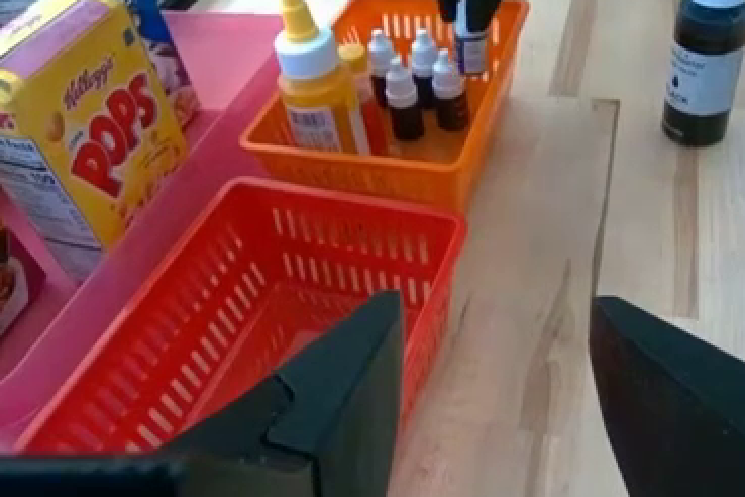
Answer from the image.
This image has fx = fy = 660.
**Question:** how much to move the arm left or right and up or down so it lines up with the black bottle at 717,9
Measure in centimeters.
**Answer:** Move the gripper 12.0 cm to the right and 3.9 cm up.

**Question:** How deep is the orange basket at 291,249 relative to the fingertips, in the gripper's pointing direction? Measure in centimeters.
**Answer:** I'd say 18.0 cm.

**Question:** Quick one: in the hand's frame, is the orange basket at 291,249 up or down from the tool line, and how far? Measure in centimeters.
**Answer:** The gripper's vertical error to the orange basket at 291,249, expressed in its own frame, is 6.6 cm down.

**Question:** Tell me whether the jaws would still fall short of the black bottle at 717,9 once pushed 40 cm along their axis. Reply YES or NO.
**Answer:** NO.

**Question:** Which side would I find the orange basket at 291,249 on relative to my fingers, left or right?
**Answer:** The answer is left.

